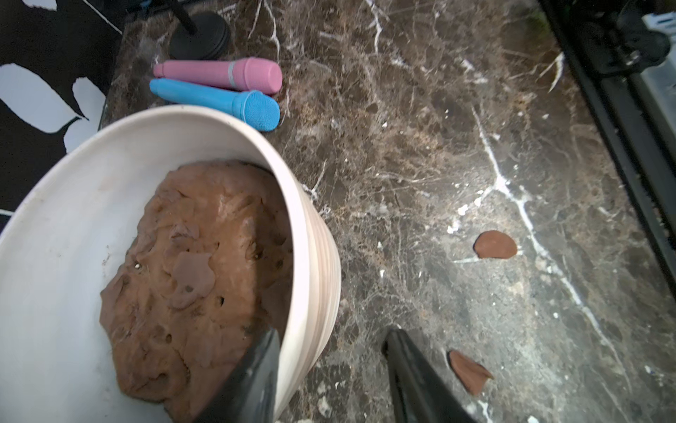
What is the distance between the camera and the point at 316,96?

About 13.7 inches

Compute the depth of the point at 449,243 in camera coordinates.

About 10.3 inches

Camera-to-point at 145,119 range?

About 6.1 inches

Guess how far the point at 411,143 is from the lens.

About 11.9 inches

